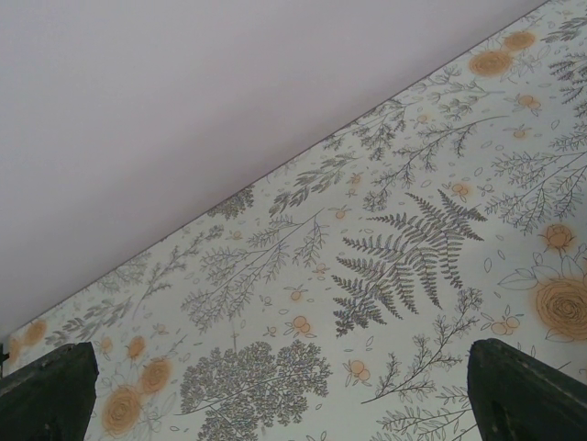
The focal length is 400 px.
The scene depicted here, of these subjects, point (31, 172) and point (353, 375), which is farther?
point (31, 172)

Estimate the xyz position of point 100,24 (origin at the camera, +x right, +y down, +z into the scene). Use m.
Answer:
(-0.144, -0.146, 0.285)

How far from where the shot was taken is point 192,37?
32.0cm

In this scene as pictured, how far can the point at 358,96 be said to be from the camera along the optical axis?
1.429ft

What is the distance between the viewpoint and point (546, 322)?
282 millimetres

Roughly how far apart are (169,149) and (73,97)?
0.10 metres

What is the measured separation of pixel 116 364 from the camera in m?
0.37

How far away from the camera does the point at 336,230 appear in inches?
14.71

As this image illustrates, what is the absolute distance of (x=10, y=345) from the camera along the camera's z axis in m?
0.42

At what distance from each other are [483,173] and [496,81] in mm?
117

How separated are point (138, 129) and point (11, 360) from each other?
29.4 centimetres

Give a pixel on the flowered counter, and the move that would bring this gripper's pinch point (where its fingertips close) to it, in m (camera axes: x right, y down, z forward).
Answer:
(395, 184), offset (0.099, -0.068, 0.285)

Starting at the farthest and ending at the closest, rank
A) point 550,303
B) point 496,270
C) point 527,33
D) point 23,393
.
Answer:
point 527,33 > point 496,270 > point 550,303 > point 23,393

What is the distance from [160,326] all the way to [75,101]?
0.705 feet

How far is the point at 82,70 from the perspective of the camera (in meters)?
0.30

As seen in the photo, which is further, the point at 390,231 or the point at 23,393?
the point at 390,231

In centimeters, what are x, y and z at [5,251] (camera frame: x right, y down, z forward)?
(-28.5, 3.0, 37.5)

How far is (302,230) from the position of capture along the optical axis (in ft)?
1.26
